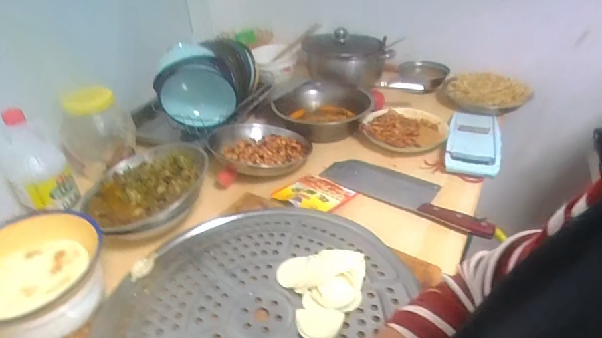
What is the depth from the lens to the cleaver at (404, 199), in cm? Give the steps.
Edge pixels: (326, 168), (506, 236)
Actual size across the view ~ 36.2 cm
Size in the image = sqrt((506 - 326)**2 + (236 - 168)**2) = 192 px
Focal length ~ 380 px
Depth = focal length * actual size / size in the image = 380 * 36.2 / 192 = 71.6 cm
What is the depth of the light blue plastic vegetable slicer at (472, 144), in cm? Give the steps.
Edge pixels: (472, 113), (472, 176)
Actual size across the view ~ 13.9 cm
Size in the image = 176 - 113 = 63 px
Depth = focal length * actual size / size in the image = 380 * 13.9 / 63 = 83.8 cm
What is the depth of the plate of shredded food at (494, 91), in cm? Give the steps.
Edge pixels: (443, 90), (532, 96)
Actual size across the view ~ 23.0 cm
Size in the image = sqrt((532 - 443)**2 + (96 - 90)**2) = 89 px
Depth = focal length * actual size / size in the image = 380 * 23.0 / 89 = 98.2 cm
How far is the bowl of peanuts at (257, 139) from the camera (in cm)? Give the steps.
Edge pixels: (206, 142), (307, 158)
Actual size across the view ~ 21.9 cm
Size in the image = sqrt((307 - 206)**2 + (158 - 142)**2) = 102 px
Depth = focal length * actual size / size in the image = 380 * 21.9 / 102 = 81.6 cm
